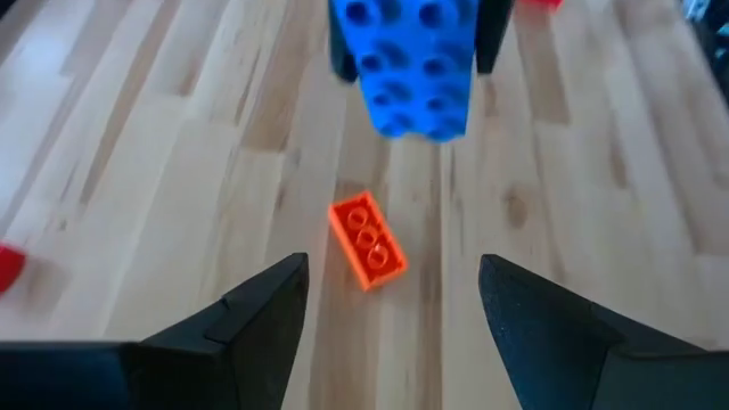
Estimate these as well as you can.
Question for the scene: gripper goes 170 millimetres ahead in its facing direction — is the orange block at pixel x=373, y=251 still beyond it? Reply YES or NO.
NO.
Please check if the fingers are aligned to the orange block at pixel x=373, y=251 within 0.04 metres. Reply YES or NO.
NO.
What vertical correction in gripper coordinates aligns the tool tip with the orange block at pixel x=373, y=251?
Down: 61 millimetres.
